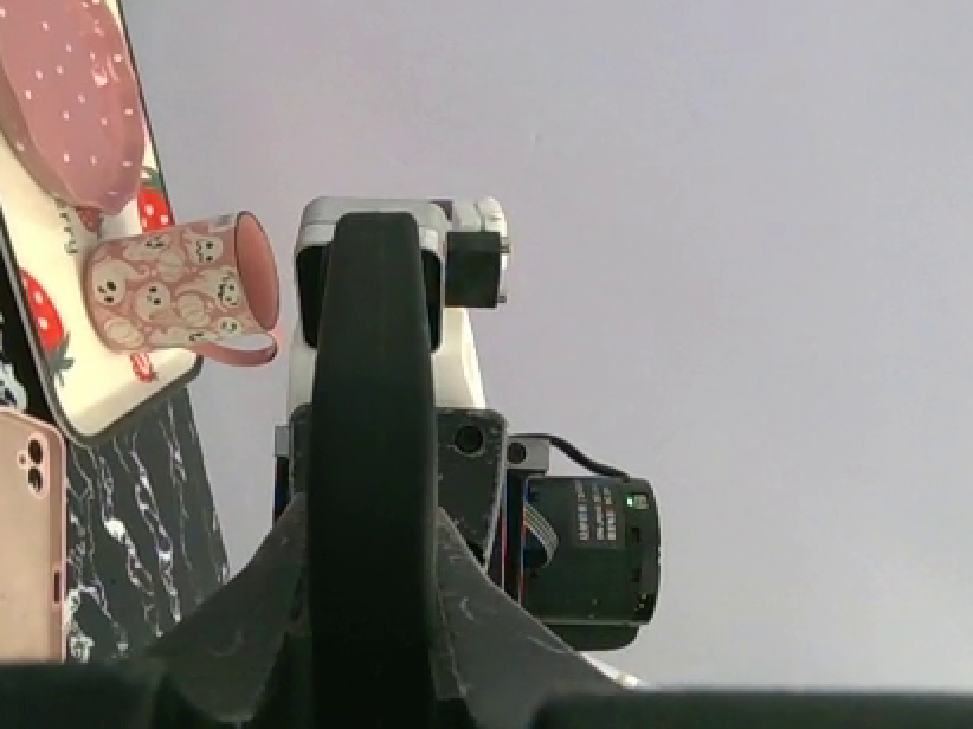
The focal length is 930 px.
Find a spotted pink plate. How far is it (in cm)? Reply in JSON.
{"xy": [48, 39], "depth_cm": 63.1}
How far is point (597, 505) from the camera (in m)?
0.339
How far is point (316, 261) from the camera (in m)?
0.254
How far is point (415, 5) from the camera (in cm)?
79.5
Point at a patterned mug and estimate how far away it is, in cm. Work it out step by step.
Pixel: (185, 285)
Edges: (86, 288), (278, 288)
Apparent size = 278 - 86 = 192 px
Physical size ≈ 13.5 cm
Distance = focal length × physical size / apparent size = 930 × 13.5 / 192 = 65.4 cm
